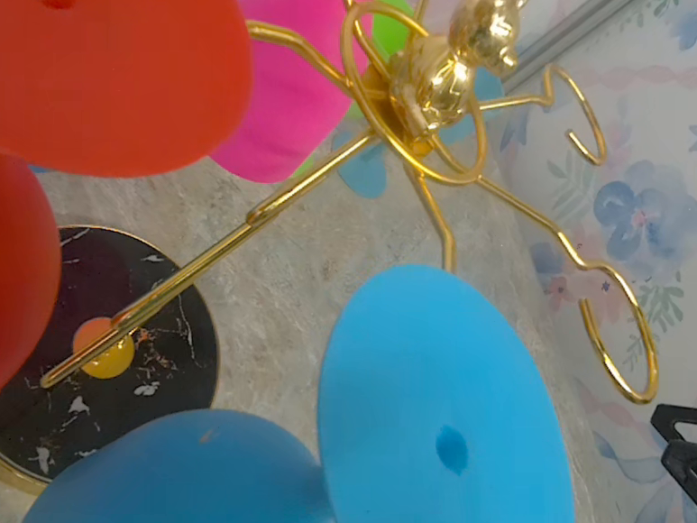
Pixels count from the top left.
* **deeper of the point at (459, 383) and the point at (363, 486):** The point at (459, 383)
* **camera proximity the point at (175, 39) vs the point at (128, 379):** The point at (175, 39)
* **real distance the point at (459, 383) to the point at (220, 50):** 85 millimeters
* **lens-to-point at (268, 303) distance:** 507 millimeters
